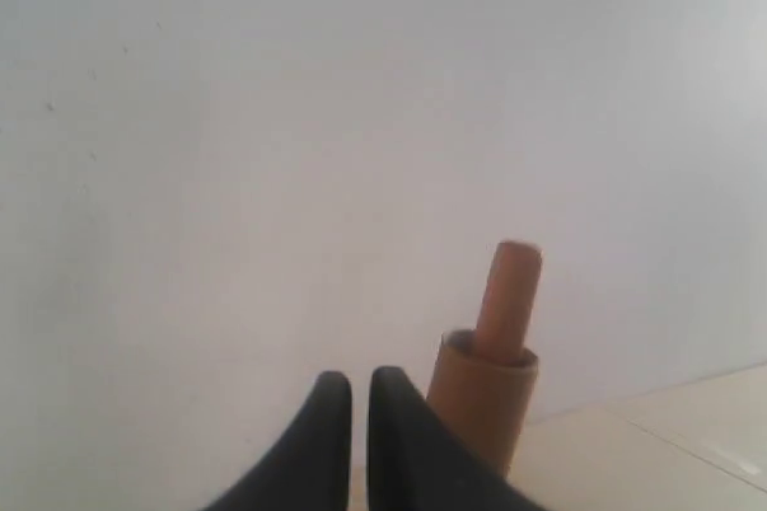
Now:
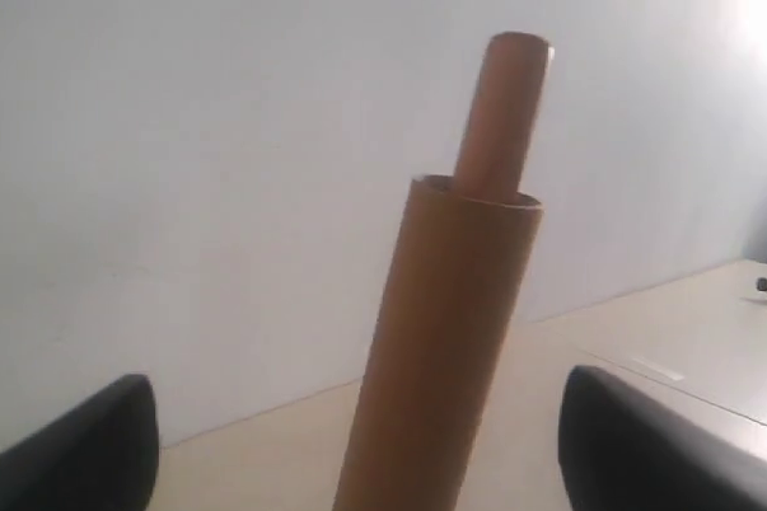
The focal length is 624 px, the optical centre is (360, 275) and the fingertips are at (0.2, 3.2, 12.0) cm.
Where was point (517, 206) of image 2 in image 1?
[515, 368]
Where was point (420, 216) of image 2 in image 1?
[446, 371]
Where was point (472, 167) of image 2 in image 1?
[486, 328]
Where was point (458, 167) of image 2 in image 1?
[478, 325]
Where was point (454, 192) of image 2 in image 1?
[471, 351]
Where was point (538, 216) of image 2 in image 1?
[534, 375]
